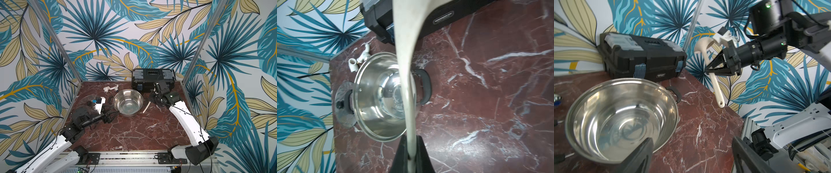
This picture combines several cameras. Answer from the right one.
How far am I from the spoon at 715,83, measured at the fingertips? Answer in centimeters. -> 21.2 centimeters
